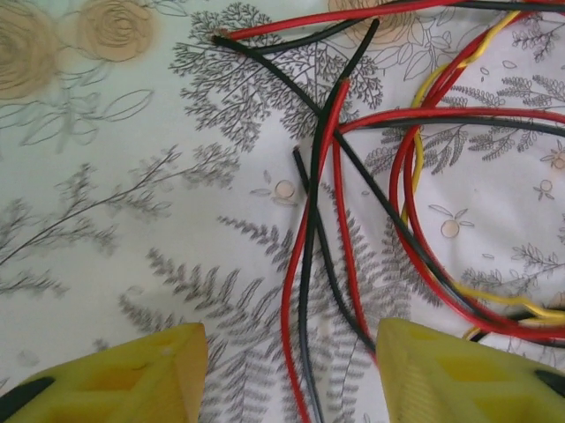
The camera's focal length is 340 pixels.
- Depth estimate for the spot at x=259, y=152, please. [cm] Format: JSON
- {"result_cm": 14}
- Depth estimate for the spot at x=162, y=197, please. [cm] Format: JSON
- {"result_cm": 13}
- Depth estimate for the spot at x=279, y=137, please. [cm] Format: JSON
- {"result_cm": 14}
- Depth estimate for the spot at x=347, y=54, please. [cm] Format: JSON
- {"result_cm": 14}
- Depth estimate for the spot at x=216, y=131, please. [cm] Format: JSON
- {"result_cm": 13}
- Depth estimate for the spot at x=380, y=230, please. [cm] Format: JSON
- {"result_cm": 14}
